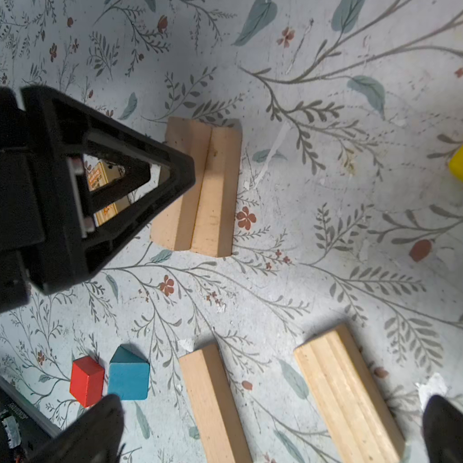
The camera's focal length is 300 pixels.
Prompt: Going left to right through the image, is the grooved tan plank seen at (348,398) the first of the smooth tan plank seen at (215,410) and the grooved tan plank seen at (348,398) you would count?
Response: No

Prompt: Where, right or left, would the grooved tan plank seen at (348,398) be in a left-right mirrored copy of the picture?
Response: Left

